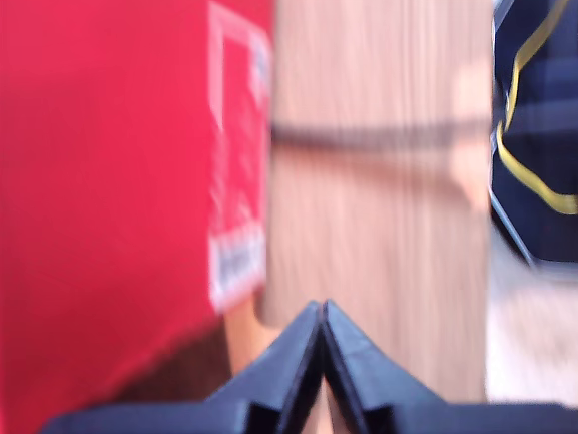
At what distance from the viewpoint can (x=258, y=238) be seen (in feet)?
0.555

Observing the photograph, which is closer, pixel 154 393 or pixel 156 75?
pixel 156 75

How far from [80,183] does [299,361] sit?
0.183 feet

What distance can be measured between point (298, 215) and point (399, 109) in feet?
0.182

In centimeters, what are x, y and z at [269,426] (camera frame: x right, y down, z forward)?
(-0.3, 3.1, 6.7)

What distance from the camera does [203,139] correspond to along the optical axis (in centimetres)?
12.7

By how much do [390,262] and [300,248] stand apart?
36 mm

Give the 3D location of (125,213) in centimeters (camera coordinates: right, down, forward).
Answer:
(-3.6, -0.1, 10.1)

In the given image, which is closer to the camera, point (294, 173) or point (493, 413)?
point (493, 413)

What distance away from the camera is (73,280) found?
3.58 inches

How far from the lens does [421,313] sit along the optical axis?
0.550 ft

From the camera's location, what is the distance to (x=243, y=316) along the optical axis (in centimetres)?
19.5

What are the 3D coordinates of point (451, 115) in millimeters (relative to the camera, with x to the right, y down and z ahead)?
(56, -35, 154)

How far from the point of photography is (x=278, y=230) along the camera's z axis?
18.3cm

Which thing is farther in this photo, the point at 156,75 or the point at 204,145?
the point at 204,145

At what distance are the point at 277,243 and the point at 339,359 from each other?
0.301 feet

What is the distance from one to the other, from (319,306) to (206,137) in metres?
0.056

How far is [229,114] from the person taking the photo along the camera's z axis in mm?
140

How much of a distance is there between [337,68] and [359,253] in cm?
6.9

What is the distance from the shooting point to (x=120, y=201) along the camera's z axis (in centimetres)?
10.0

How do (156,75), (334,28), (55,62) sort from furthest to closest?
(334,28)
(156,75)
(55,62)

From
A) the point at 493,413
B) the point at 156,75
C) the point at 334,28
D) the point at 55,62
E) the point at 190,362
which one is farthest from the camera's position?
the point at 190,362

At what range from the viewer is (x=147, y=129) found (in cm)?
10.5
